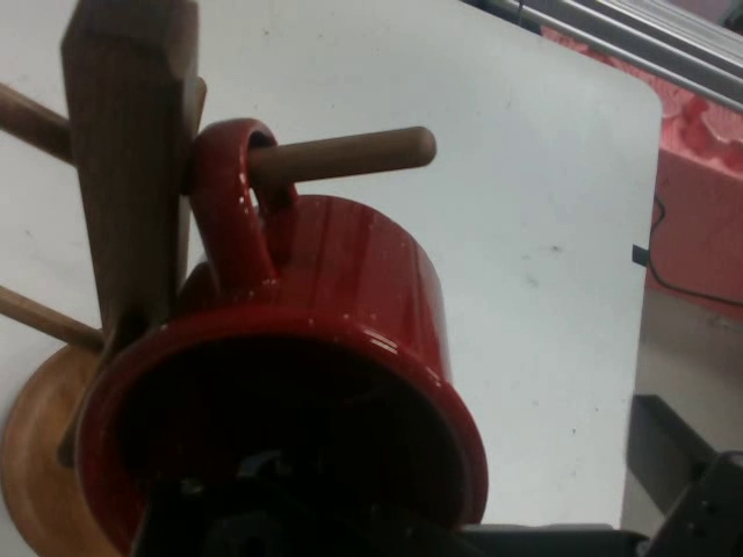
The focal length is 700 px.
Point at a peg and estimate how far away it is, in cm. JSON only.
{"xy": [348, 153], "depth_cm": 15.7}
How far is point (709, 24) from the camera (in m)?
0.909
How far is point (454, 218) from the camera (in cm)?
54.1
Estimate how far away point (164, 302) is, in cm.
20.7
